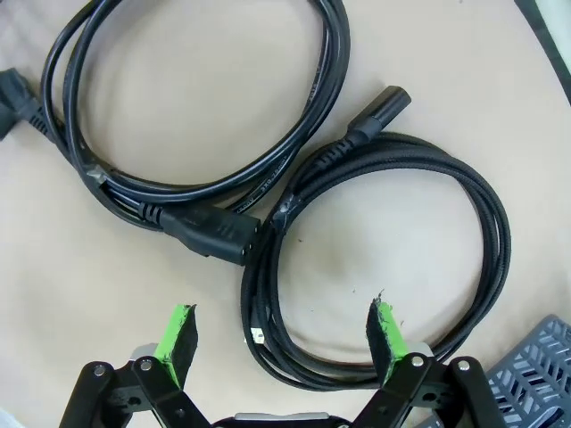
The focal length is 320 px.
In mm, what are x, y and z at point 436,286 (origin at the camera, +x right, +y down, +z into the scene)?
(98, 42, 191)

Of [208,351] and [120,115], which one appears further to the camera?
[208,351]

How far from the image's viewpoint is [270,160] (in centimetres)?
15.1

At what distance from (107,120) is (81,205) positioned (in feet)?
0.169

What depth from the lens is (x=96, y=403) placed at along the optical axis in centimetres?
7.6

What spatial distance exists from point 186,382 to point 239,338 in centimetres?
5.9

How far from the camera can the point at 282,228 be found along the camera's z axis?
0.525 feet

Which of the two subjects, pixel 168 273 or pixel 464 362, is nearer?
pixel 464 362

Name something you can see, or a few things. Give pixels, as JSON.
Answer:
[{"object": "braided cable", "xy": [257, 299]}]

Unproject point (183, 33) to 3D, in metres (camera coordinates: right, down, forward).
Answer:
(-0.052, -0.096, 0.140)

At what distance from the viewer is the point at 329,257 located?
0.589ft

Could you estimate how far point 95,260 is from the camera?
0.171 metres

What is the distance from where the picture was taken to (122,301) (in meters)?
0.180

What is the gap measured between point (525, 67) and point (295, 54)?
155mm

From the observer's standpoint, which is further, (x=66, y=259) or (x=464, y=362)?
(x=66, y=259)

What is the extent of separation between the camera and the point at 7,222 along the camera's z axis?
159mm

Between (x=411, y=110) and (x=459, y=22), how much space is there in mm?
67

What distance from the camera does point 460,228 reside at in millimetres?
181
